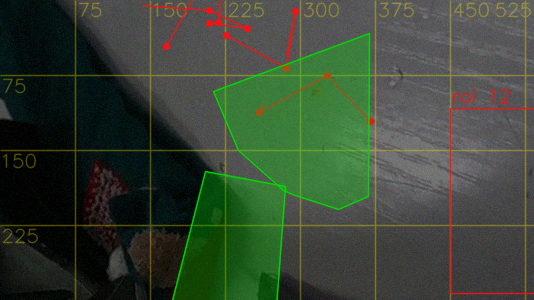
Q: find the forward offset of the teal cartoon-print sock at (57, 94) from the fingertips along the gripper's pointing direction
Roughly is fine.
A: 10 centimeters
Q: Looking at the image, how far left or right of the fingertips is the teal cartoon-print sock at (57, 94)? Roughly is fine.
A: left 6 centimeters
